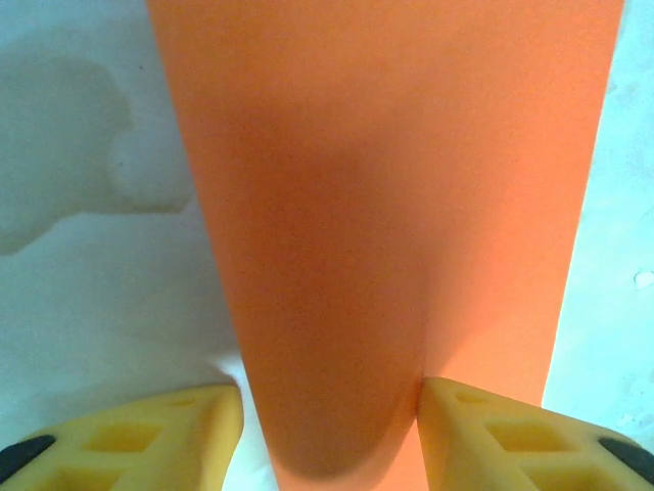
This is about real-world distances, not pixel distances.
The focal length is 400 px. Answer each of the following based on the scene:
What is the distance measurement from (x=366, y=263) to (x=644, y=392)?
14.8 centimetres

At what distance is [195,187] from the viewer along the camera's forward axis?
0.221 ft

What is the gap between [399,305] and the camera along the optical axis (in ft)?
0.287

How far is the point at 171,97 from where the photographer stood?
6.1 cm

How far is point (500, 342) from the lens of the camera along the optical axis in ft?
0.356

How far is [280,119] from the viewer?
0.064m

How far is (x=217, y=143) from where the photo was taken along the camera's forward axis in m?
0.064

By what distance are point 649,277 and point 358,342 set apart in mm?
100

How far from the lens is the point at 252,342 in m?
0.082

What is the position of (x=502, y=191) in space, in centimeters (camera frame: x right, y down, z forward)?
(4.0, -1.2, 8.7)

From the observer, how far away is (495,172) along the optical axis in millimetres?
84

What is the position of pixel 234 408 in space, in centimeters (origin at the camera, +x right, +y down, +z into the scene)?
(-1.9, 3.6, 9.0)

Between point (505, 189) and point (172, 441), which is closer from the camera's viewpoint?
point (172, 441)

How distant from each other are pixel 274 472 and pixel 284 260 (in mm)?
65

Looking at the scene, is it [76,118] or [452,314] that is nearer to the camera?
[76,118]

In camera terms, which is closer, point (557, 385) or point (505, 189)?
point (505, 189)

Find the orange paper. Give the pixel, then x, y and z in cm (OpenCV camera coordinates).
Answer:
(388, 184), at (1.3, -1.2, 7.5)

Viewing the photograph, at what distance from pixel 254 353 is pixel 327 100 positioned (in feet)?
0.169
